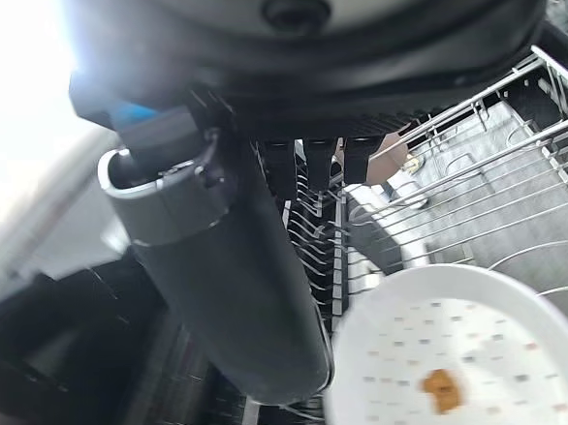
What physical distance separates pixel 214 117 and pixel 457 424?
28.9 cm

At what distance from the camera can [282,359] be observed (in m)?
0.080

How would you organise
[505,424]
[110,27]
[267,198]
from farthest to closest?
1. [505,424]
2. [267,198]
3. [110,27]

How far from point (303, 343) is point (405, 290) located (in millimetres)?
224

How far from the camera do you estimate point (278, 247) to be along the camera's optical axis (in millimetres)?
69

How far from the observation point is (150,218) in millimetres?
56

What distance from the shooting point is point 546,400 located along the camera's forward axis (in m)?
0.199

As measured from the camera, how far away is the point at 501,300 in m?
0.230

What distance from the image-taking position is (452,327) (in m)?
0.255

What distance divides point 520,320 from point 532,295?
0.95 inches

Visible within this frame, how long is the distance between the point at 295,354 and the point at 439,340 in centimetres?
23.6

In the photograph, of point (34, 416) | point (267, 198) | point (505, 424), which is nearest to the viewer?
point (267, 198)

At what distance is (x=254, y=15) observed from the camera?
42 mm

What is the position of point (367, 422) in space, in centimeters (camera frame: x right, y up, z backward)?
(6.9, -17.4, -24.0)

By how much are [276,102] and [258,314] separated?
0.159 feet

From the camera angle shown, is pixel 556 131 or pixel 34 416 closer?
pixel 34 416

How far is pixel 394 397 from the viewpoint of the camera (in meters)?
0.249

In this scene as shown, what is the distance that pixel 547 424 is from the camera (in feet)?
0.630

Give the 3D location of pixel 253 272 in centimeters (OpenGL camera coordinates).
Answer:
(-0.7, -1.4, -6.6)

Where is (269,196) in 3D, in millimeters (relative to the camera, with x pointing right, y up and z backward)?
(-3, 4, -70)

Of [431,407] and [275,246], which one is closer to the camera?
[275,246]

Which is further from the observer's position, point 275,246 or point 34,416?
point 34,416

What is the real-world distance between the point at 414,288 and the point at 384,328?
48 millimetres
